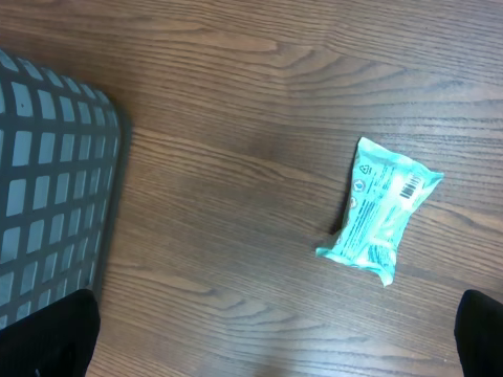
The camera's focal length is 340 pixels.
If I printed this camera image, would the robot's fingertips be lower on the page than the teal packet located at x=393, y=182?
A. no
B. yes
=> B
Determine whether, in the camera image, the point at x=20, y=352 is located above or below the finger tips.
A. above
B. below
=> B
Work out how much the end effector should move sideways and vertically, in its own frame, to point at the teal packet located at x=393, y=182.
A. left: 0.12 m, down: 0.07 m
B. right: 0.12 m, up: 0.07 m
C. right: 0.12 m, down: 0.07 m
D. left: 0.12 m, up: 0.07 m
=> C
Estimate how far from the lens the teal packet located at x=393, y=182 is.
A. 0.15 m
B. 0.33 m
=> B
